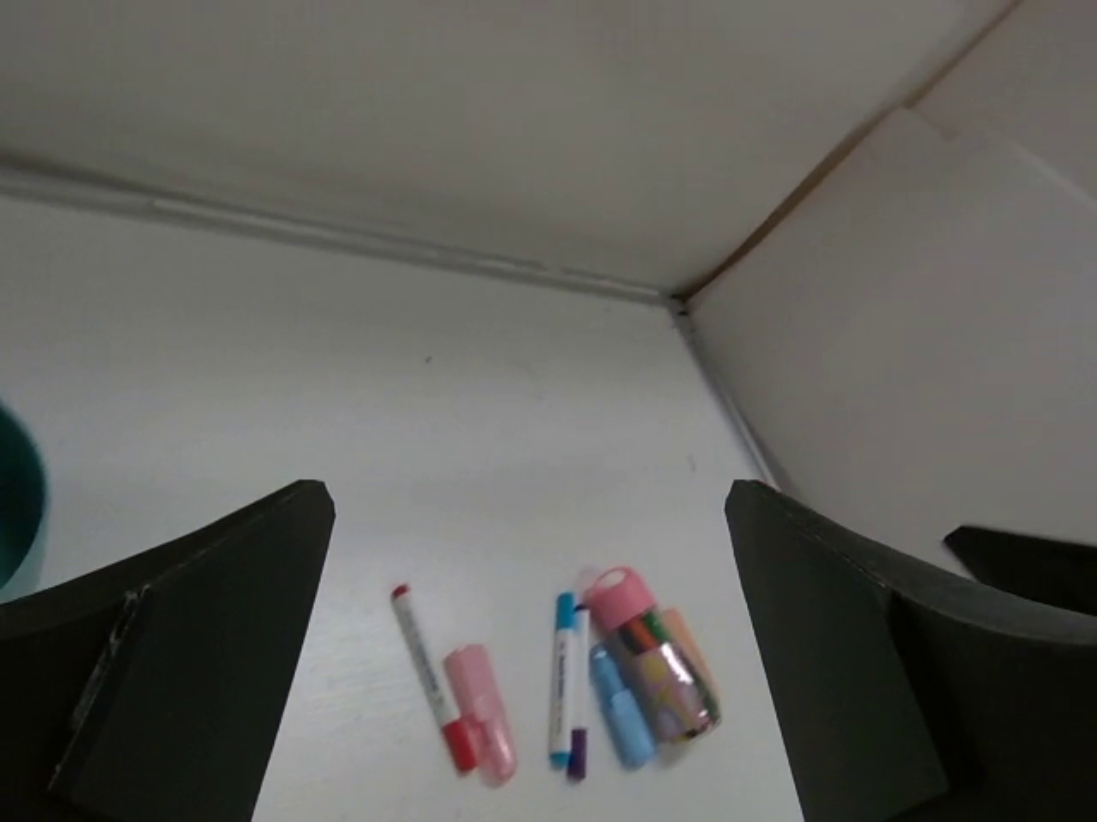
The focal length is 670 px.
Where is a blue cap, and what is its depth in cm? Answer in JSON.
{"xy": [629, 732], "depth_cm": 47.5}
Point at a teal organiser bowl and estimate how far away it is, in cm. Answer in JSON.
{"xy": [21, 463], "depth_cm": 30.2}
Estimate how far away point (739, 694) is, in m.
0.56
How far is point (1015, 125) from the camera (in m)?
0.65
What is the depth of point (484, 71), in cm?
53.3
